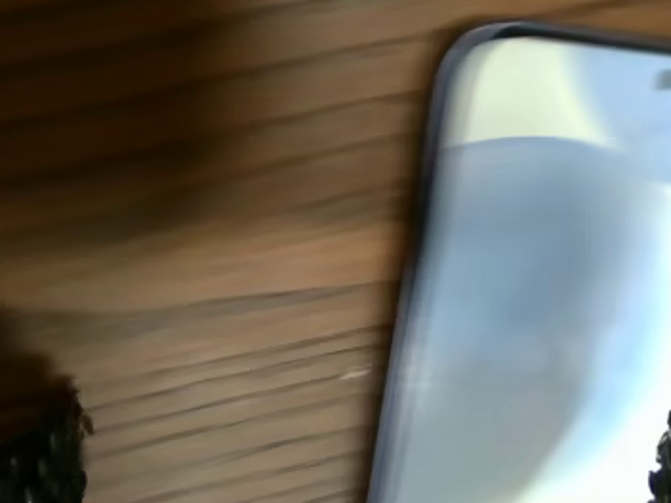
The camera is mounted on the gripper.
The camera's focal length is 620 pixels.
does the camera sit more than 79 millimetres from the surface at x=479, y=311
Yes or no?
Yes.

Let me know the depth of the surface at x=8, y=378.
Around 92 millimetres.

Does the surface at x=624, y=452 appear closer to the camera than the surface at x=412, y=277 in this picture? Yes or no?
No.

